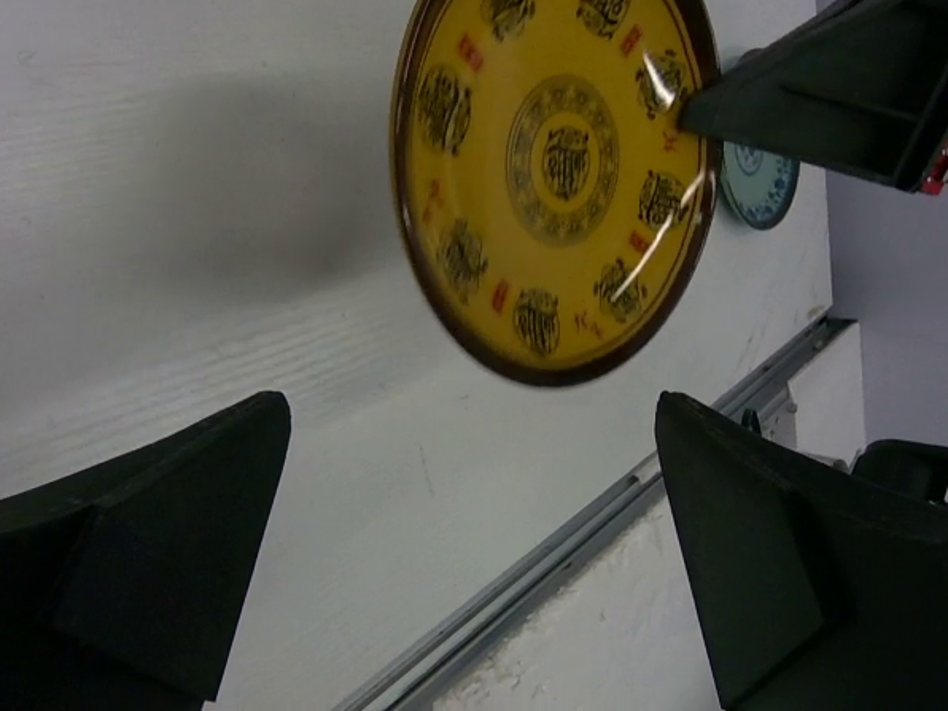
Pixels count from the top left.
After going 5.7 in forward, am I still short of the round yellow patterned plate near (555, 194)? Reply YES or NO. NO
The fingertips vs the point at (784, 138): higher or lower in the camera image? The fingertips are lower in the camera image.
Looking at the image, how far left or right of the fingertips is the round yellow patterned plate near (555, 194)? Just about 1.1 in to the right.
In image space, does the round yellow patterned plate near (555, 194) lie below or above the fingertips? The round yellow patterned plate near (555, 194) appears above the fingertips in the image.
